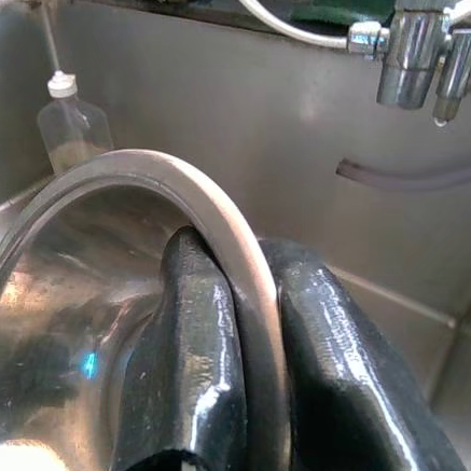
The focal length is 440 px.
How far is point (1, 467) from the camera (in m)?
0.14
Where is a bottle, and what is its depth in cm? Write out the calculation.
Pixel: (74, 129)
Edge pixels: (39, 129), (99, 108)
Apparent span = √((99 − 39)² + (129 − 108)²) = 64 px
Actual span ≈ 6.7 cm
Distance = focal length × actual span ÷ apparent span = 440 × 6.7 ÷ 64 = 46.1 cm
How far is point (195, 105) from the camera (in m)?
0.45
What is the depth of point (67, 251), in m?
0.15
